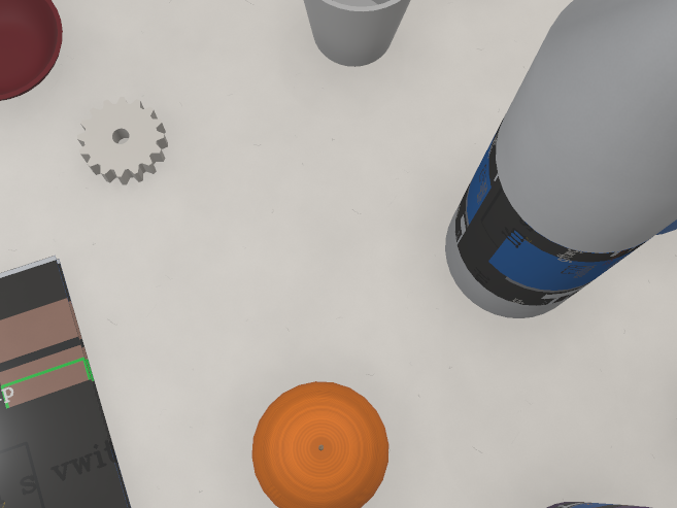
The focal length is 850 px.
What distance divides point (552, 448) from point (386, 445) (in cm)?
11.2

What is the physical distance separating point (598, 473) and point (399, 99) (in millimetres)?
264

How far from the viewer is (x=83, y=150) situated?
52.7 centimetres

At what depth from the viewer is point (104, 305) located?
20.39 inches

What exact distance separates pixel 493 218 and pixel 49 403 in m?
0.274

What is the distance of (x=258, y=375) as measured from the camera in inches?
20.05

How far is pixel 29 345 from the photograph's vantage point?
501 mm

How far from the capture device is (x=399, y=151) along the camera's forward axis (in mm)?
549

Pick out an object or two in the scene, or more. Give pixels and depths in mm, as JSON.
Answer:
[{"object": "gear", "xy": [116, 129], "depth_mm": 531}]

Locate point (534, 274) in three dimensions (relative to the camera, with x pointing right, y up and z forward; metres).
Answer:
(0.098, -0.010, 0.424)

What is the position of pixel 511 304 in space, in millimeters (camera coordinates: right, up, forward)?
(100, -29, 489)

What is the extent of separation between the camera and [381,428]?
0.455 metres

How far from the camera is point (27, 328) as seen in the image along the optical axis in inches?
19.85

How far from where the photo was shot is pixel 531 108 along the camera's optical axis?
32.1cm

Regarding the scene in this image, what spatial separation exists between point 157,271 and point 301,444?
15.5 centimetres
